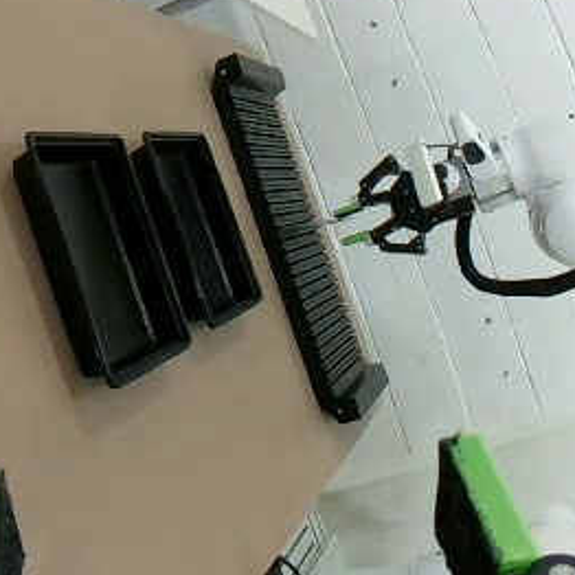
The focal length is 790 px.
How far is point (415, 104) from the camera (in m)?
2.110
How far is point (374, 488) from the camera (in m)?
2.175
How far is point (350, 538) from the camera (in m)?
2.217
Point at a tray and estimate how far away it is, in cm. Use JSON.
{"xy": [106, 268], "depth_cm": 62.9}
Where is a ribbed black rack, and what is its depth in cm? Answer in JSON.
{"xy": [246, 86], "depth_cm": 102.4}
